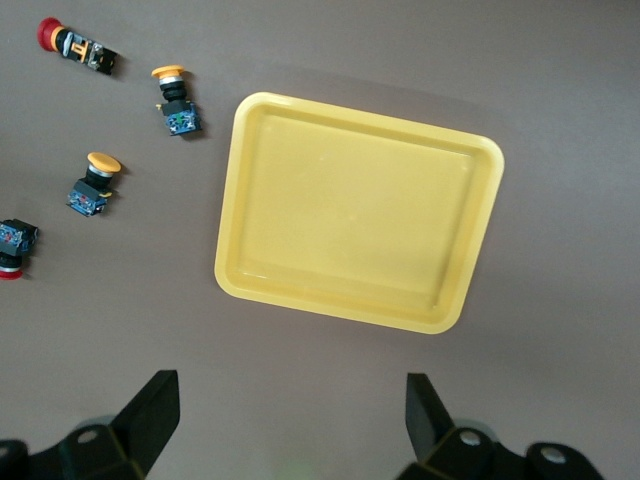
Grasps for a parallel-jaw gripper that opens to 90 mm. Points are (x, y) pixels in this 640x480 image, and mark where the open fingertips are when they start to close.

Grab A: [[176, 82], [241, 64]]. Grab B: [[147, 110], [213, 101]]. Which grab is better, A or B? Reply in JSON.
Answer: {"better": "B", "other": "finger_hits_object"}

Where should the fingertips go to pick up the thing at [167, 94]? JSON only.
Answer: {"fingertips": [[147, 110], [209, 91]]}

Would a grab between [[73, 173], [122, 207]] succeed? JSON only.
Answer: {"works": true}

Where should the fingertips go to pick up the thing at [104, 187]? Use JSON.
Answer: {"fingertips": [[81, 173], [120, 196]]}

